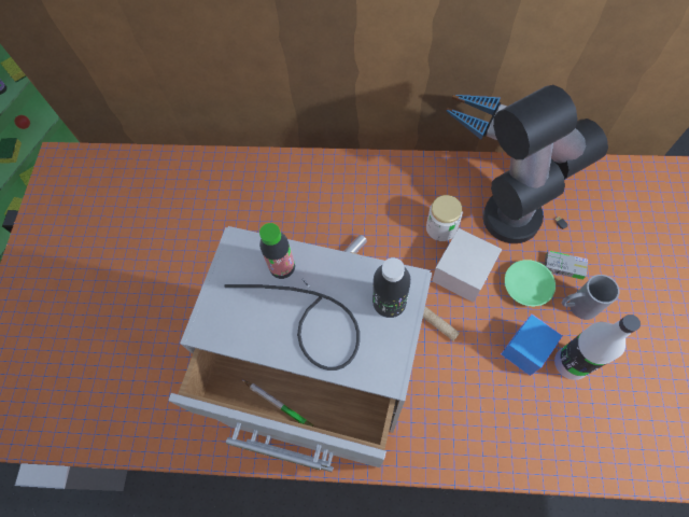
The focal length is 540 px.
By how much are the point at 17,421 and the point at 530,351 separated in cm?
114.3

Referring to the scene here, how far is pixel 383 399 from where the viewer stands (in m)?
0.92

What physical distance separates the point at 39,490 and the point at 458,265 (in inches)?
72.61

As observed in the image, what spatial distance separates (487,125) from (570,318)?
501mm

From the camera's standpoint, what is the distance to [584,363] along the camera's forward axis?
42.60 inches

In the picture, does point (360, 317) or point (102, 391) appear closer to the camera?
point (360, 317)

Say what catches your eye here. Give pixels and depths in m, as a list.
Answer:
- bowl (530,282): 1.285 m
- bottle (391,288): 0.748 m

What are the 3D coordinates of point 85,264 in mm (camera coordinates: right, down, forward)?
(-657, 15, 1357)

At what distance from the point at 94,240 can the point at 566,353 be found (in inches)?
46.19

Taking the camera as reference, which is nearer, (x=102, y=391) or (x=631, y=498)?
(x=631, y=498)

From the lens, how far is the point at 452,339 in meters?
1.22

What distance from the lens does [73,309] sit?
1.31 m

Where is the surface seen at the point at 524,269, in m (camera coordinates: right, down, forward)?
(0.436, 0.027, 1.293)

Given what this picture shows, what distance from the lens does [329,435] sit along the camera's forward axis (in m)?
0.81

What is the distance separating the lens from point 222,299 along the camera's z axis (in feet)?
2.85

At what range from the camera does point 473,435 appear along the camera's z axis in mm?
1151

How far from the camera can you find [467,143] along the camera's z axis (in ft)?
5.33

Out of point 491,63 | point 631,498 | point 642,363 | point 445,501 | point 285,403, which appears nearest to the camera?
point 285,403
